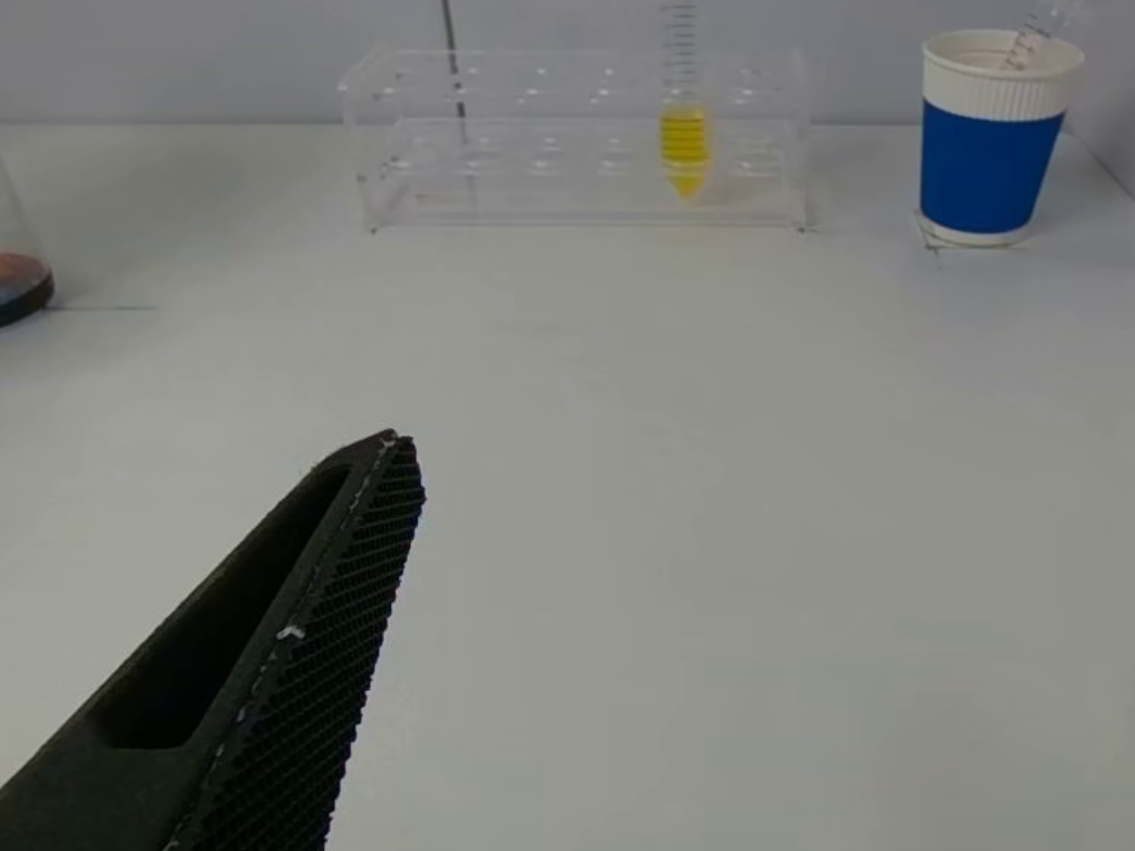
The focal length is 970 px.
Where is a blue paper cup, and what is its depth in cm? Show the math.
Pixel: (991, 106)
Opposite edges: (998, 244), (1004, 31)
Span in the image = √((1004 − 998)² + (244 − 31)²) = 213 px
Physical span ≈ 10.8 cm
Depth = focal length × physical span ÷ span in the image = 970 × 10.8 ÷ 213 = 49.2 cm
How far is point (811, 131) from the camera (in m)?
0.643
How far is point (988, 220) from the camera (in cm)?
49.3
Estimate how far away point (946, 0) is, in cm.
61.5
